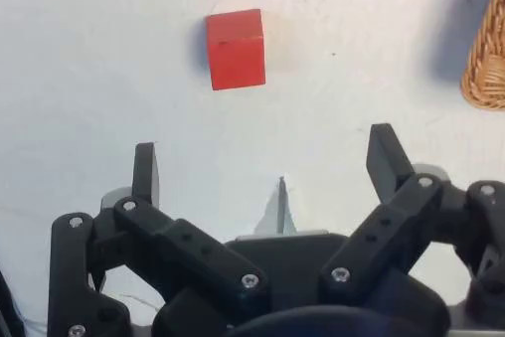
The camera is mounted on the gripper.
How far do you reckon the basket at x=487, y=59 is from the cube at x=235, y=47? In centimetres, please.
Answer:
22.2 centimetres
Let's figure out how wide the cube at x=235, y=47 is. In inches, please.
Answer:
2.0 inches
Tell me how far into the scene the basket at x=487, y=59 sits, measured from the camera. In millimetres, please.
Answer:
534 millimetres
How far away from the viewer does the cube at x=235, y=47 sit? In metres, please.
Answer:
0.524 metres
